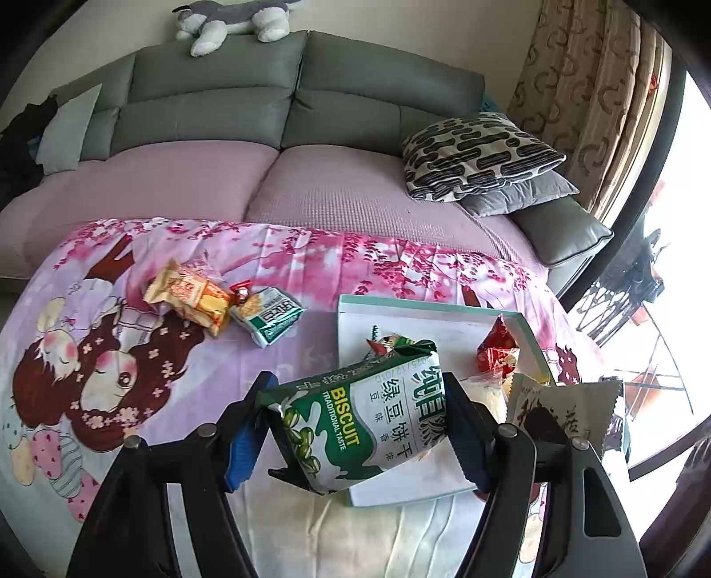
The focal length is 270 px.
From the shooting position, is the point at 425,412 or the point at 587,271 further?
the point at 587,271

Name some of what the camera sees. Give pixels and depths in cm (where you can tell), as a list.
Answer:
- worktop (275, 355): 27.7 cm
- plush dog (231, 18)
- green biscuit bag (368, 422): 8.6 cm
- orange snack packet (189, 295): 24.8 cm
- small green-and-white packet (273, 313): 28.1 cm
- grey-green sofa (222, 98): 68.2 cm

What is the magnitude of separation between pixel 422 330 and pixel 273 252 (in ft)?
0.779

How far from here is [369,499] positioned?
0.197m

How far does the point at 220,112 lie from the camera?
2.278ft

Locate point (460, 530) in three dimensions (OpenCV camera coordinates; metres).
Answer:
(0.102, 0.215, 0.180)

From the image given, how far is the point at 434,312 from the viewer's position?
1.150ft

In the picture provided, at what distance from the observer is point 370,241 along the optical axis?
1.493 feet

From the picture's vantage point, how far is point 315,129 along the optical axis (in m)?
0.797

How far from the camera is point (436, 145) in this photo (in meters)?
0.583

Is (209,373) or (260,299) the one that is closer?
(209,373)

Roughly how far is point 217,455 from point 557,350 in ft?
1.638

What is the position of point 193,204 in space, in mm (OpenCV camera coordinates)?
(-325, -205, 456)

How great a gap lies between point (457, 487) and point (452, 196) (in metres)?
0.605

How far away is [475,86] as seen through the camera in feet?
2.664

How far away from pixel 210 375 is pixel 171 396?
0.160 ft

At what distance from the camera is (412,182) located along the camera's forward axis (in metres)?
0.599

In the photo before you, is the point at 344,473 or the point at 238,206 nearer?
the point at 344,473
